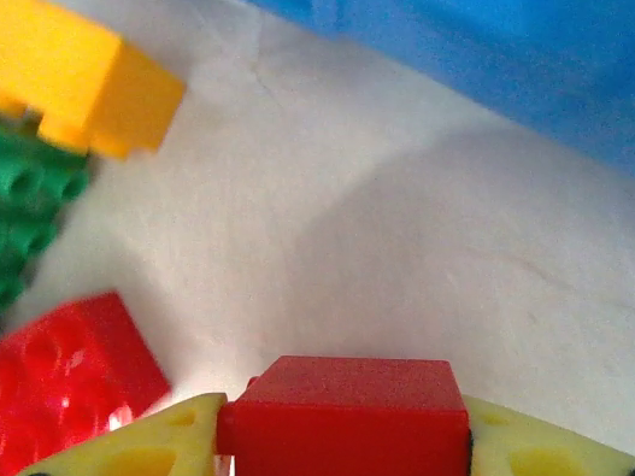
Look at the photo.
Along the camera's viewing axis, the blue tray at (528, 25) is six centimetres out.
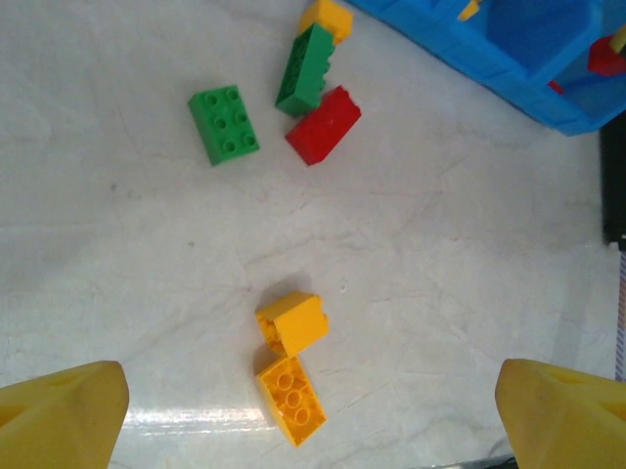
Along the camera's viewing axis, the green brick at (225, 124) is twenty-six centimetres out.
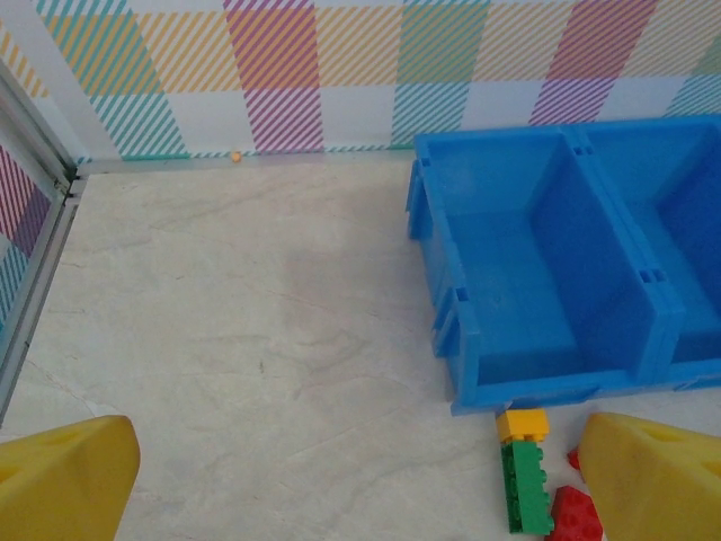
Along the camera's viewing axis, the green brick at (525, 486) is thirty-three centimetres out.
